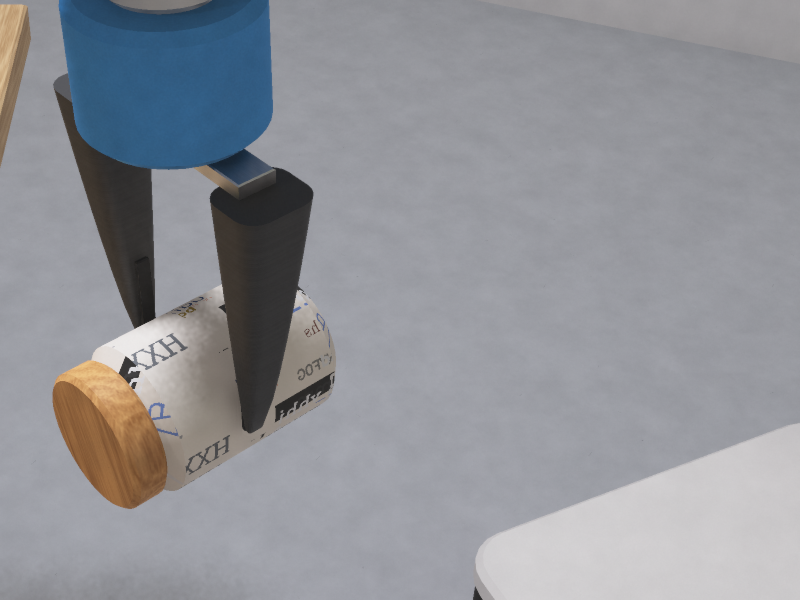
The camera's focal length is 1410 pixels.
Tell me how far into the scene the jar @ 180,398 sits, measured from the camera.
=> 0.51m
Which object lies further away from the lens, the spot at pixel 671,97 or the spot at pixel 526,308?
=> the spot at pixel 671,97
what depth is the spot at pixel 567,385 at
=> 2.11m
